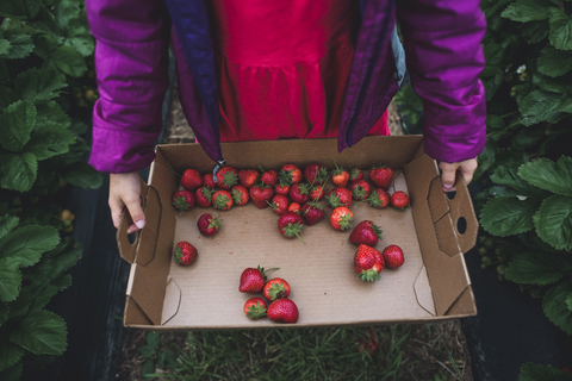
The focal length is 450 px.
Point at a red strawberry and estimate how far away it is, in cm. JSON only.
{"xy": [368, 263], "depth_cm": 53.7}
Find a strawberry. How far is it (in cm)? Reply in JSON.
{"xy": [253, 280], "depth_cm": 53.8}
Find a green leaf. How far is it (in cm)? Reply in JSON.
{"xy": [509, 216], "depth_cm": 54.0}
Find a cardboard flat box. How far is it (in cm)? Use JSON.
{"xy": [297, 261], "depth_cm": 56.9}
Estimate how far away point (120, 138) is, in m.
0.425
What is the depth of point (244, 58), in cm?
45.2
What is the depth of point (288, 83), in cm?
47.2
